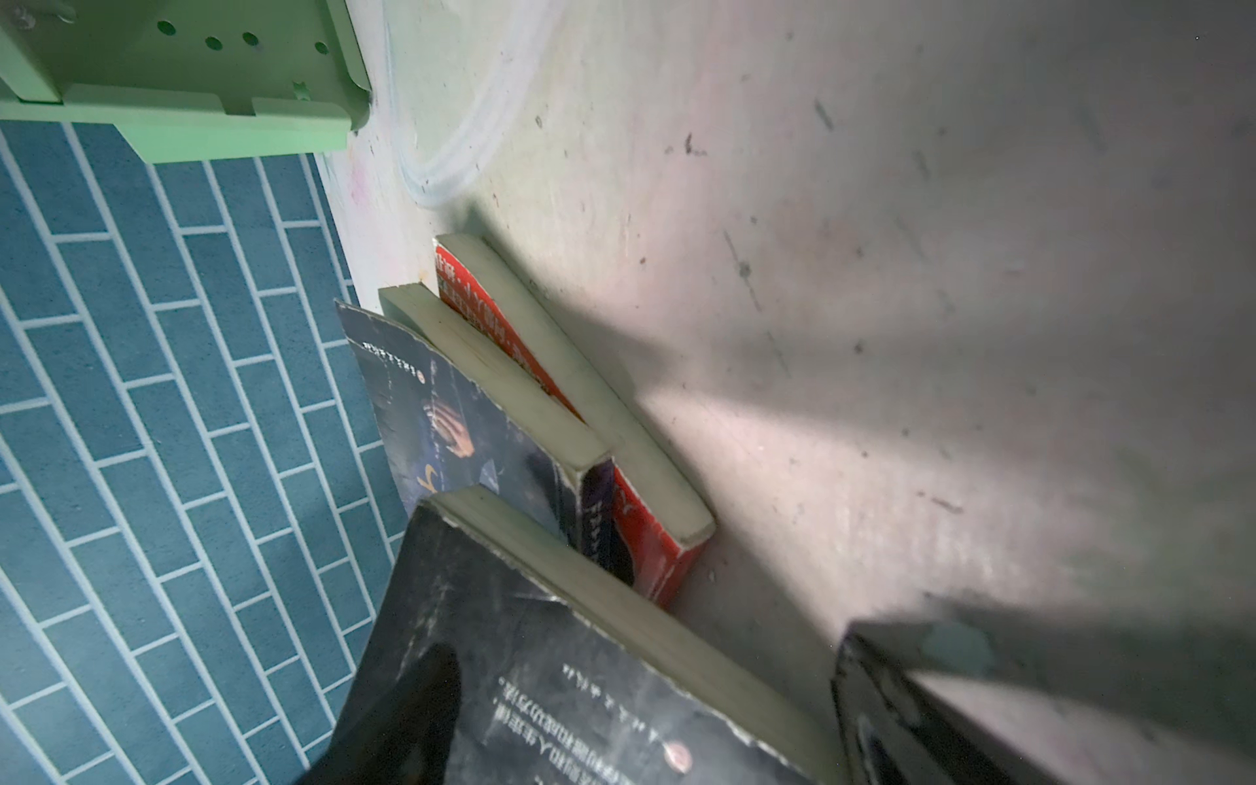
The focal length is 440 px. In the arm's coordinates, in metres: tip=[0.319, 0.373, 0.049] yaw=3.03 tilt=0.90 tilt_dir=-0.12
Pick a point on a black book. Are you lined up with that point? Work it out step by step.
Black book: pixel (599, 696)
Where the gripper would land if lowered straight down: (637, 659)
Gap right in the image ≈ -0.002 m
Gap up in the image ≈ -0.004 m
Image right, in the arm's axes = (cos(yaw), sin(yaw)) = (cos(3.03), sin(3.03)) = (-0.994, 0.111)
Image up, in the arm's axes = (-sin(yaw), cos(yaw)) = (-0.111, -0.994)
Move = gap right × image right + gap up × image up = -0.002 × (-0.994, 0.111) + (-0.004) × (-0.111, -0.994) = (0.002, 0.004) m
New position = tip + move = (0.319, 0.373) + (0.002, 0.004) = (0.321, 0.377) m
Length of the move = √(0.002² + 0.004²) = 0.004 m
Lined up (within 0.02 m)? 0.004 < 0.02, so yes
